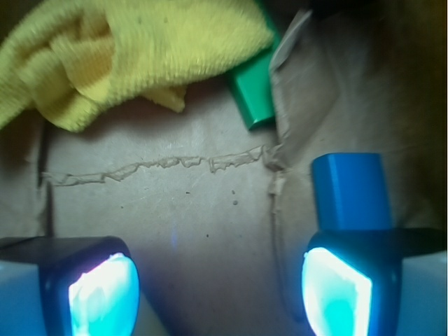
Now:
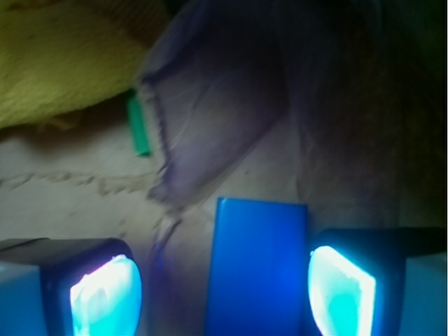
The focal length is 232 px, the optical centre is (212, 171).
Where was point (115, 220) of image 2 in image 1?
[231, 191]
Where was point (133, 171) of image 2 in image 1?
[239, 147]
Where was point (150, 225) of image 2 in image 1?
[263, 190]
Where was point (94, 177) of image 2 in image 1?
[205, 157]
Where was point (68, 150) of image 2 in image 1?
[175, 135]
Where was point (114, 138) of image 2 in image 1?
[216, 121]
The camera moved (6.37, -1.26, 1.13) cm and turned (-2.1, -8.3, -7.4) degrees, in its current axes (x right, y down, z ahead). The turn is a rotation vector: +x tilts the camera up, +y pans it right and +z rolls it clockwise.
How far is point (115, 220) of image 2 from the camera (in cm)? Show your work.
In image 1: (231, 191)
Lens distortion: small
Without the rotation = (231, 191) rotated by (2.1, 8.3, 7.4) degrees = (263, 187)
Disparity in x = 263 - 115 = 148 px
Pixels from centre = 263 - 212 = 51 px
Depth = (focal length · move right - pixels from centre · move ahead) / disparity = (232 · 6.37 - 51 · 1.13) / 148 = (1477.84 - 57.63) / 148 = 1420.21 / 148 = 9.6 cm
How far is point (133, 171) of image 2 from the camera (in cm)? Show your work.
In image 1: (239, 147)
Lens distortion: small
Without the rotation = (239, 147) rotated by (2.1, 8.3, 7.4) degrees = (278, 144)
Disparity in x = 278 - 133 = 145 px
Pixels from centre = 278 - 212 = 66 px
Depth = (focal length · move right - pixels from centre · move ahead) / disparity = (232 · 6.37 - 66 · 1.13) / 145 = (1477.84 - 74.58) / 145 = 1403.26 / 145 = 9.7 cm
